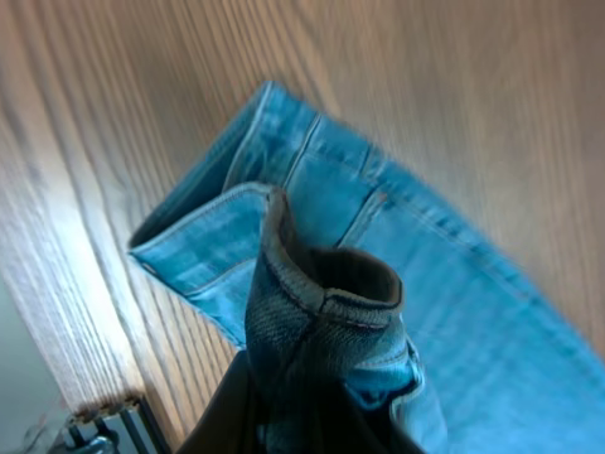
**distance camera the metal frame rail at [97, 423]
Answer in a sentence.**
Looking through the camera, the metal frame rail at [97, 423] is about 29.9 centimeters away.

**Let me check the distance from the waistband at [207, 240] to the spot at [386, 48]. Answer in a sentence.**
Measured in 3D, the distance from the waistband at [207, 240] to the spot at [386, 48] is 17.8 centimeters.

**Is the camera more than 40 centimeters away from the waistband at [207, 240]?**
No

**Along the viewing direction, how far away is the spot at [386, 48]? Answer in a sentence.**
From the viewpoint of this photo, the spot at [386, 48] is 27.6 centimeters away.

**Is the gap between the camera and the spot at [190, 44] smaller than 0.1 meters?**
No

